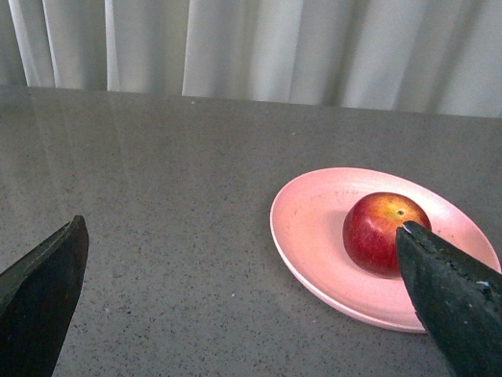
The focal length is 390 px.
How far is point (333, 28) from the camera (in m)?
0.65
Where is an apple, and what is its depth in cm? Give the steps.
Location: (373, 218)
Endpoints: (358, 265), (406, 197)
Size in the image = √((406 - 358)² + (265 - 197)²) = 83 px
Real size ≈ 8.1 cm
Distance = focal length · real size / size in the image = 390 · 8.1 / 83 = 38.1 cm
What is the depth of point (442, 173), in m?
0.54
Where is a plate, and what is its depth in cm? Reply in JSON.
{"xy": [312, 206], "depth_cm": 46.5}
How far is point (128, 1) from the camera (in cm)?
65.3
